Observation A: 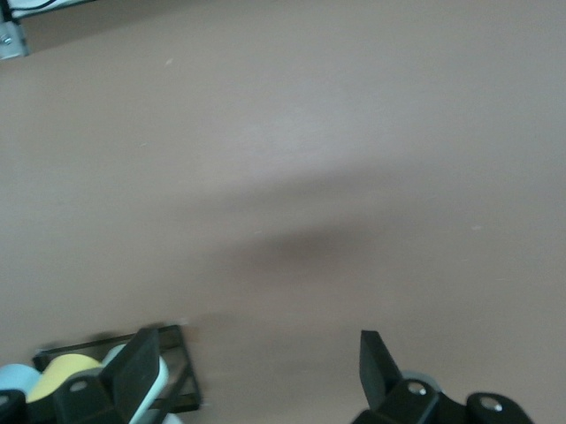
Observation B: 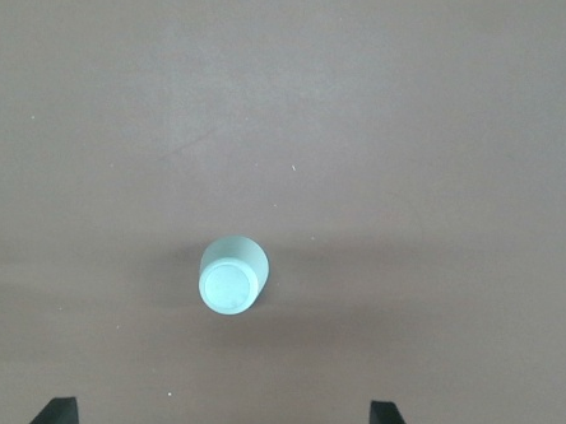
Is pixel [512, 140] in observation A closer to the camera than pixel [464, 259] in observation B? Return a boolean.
True
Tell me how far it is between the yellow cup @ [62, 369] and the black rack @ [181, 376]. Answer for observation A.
5.6 in
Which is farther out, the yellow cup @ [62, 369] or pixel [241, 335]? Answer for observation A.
Pixel [241, 335]
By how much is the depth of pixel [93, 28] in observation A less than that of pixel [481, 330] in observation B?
5.2 in
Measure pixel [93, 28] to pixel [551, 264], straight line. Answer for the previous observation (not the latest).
26.3 in
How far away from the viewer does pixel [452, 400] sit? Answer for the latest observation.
22.5 in
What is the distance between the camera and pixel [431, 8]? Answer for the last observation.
20.6 in
